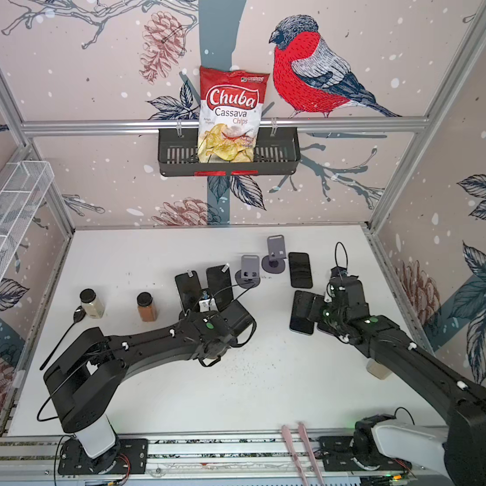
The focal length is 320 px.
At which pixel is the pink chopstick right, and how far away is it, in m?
(303, 429), 0.794 m
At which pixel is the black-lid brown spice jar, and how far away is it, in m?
(145, 299), 0.908 m
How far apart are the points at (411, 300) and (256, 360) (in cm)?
58.4
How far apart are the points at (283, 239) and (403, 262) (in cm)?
43.3
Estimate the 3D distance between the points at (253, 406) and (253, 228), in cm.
66.5
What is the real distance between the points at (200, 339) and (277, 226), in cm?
79.2
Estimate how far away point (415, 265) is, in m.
1.039
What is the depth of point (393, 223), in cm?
118.6
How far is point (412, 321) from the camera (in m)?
1.031
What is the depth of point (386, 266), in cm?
117.6
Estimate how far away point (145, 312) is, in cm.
94.3
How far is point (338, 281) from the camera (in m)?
0.697
